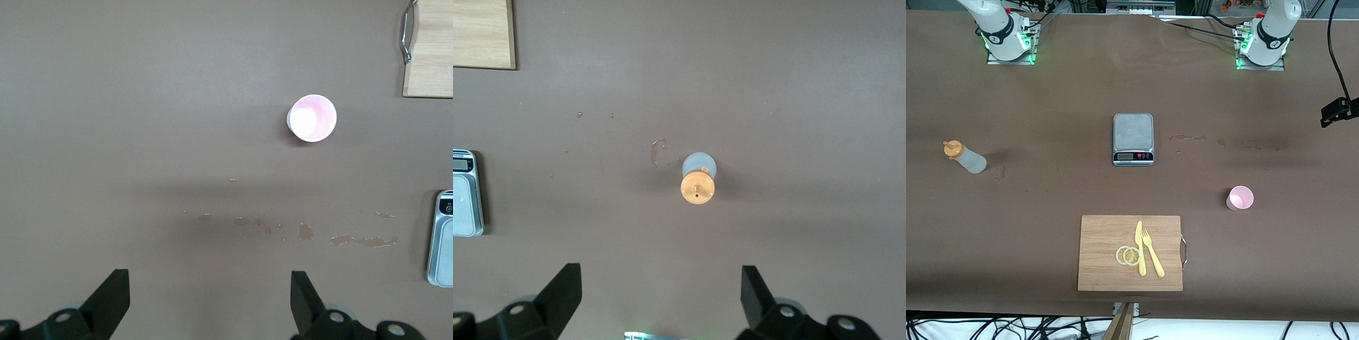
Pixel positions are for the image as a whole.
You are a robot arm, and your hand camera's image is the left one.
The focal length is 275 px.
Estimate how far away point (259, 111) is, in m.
0.524
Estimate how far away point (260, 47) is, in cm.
50.4
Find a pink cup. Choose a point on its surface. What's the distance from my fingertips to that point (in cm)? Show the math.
Where the fingertips would meet: pixel (211, 276), depth ≈ 16.4 cm
Pink cup: pixel (311, 118), depth ≈ 51.2 cm
Ahead = object depth − fingertip depth = 51.2 − 16.4 = 34.8 cm
Right of the fingertips ≈ 16.6 cm
Down from the fingertips ≈ -16.5 cm
Distance = √(ahead² + right² + down²) = √(34.8² + 16.6² + (-16.5)²) = 41.9 cm
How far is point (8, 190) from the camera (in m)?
0.551
